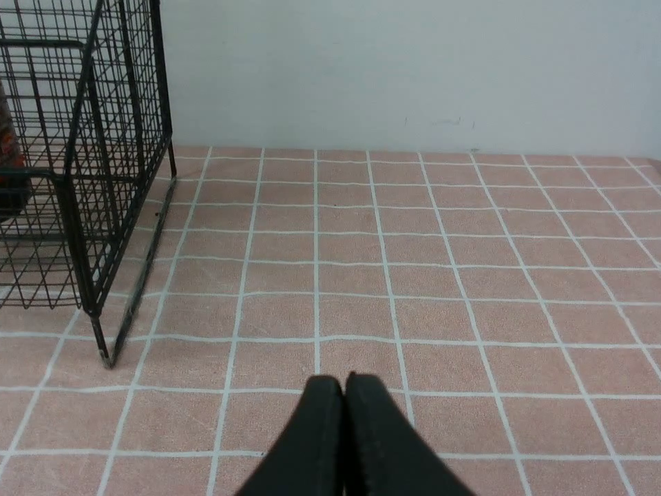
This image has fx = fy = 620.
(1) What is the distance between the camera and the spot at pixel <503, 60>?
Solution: 55.2 cm
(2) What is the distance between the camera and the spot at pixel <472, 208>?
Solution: 50.7 cm
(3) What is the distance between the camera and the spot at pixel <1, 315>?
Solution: 37.8 cm
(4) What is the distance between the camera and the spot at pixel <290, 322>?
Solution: 38.0 cm
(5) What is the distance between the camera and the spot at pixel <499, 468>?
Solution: 29.8 cm
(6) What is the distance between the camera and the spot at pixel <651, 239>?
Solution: 47.7 cm
